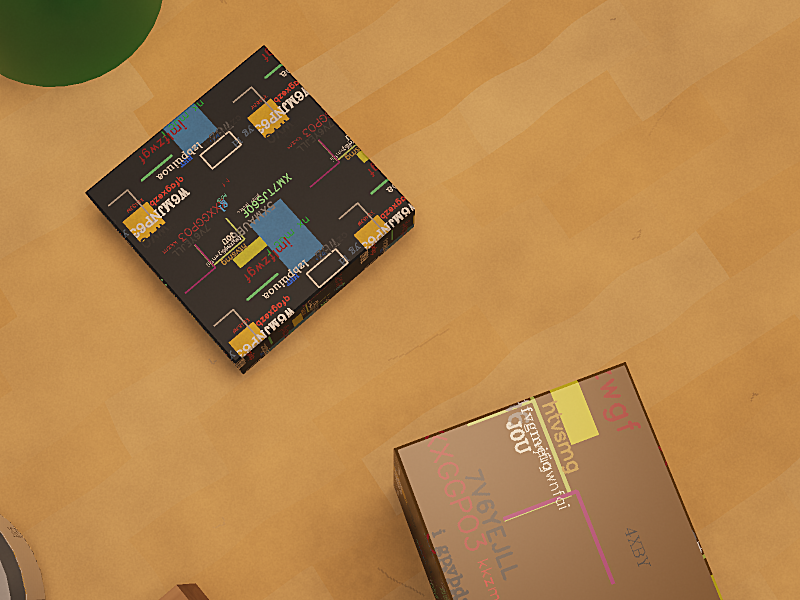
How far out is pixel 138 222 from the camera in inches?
19.32

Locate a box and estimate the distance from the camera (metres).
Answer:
[253, 208], 0.492 metres

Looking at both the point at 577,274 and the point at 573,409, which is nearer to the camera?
the point at 573,409

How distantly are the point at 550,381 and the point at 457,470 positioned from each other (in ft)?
0.564

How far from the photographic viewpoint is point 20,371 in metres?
0.508

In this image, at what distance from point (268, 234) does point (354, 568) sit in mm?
126

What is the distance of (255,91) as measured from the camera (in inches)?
19.71

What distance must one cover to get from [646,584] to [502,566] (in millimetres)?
36

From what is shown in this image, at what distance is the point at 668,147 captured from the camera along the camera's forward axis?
0.527m

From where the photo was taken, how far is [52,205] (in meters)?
0.521

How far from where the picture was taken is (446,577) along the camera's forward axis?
0.337 metres

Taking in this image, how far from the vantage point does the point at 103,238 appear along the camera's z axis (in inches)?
20.42

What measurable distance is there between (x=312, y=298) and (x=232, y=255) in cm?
3.3

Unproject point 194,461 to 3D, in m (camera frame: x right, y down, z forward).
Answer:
(-0.076, 0.060, 0.502)

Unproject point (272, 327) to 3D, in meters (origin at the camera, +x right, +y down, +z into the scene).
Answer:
(-0.045, 0.010, 0.483)

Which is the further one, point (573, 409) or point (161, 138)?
point (161, 138)

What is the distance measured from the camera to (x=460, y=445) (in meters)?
0.344
